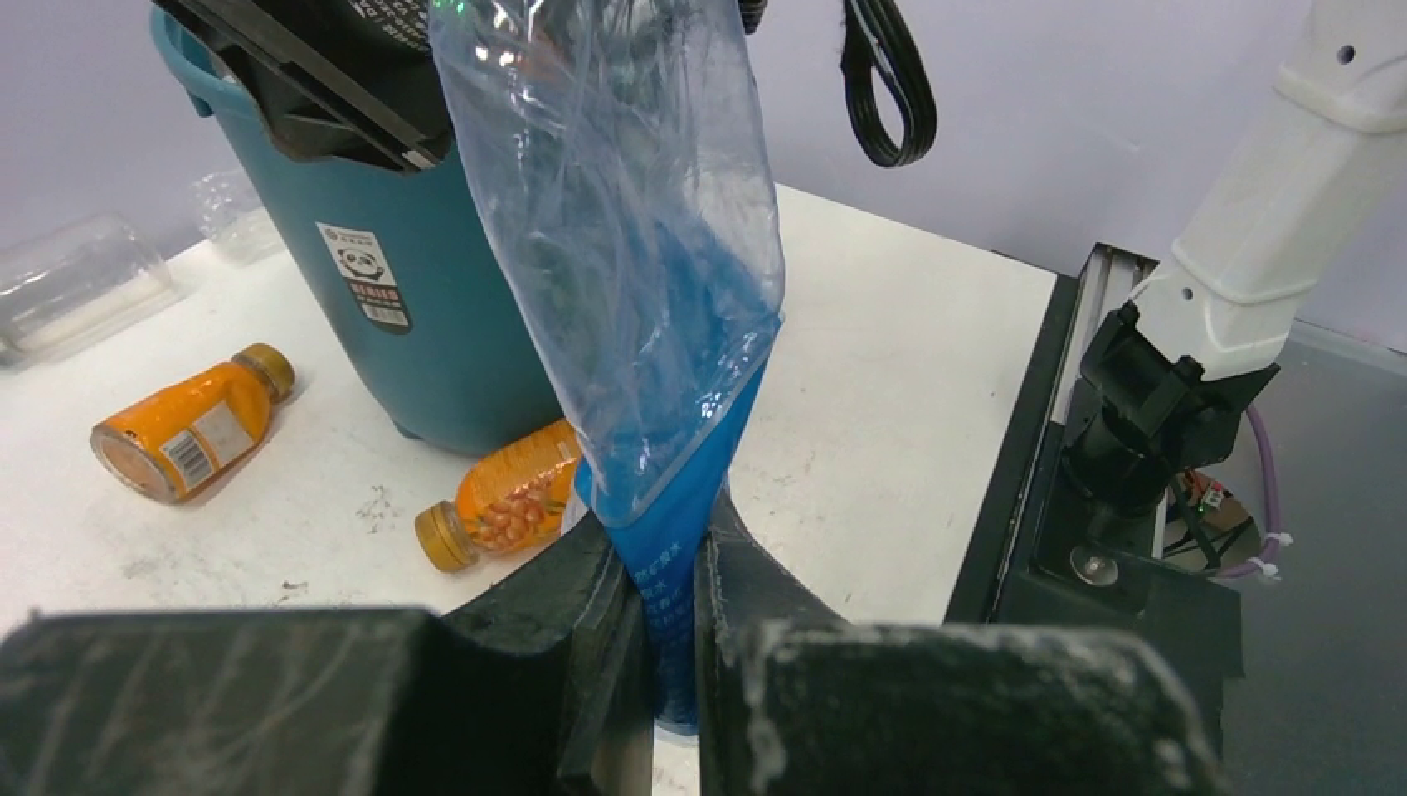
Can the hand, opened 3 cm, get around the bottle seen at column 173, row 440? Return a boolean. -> false
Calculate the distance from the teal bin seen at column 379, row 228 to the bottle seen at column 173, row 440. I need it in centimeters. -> 23 cm
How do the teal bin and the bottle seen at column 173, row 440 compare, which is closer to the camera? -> the teal bin
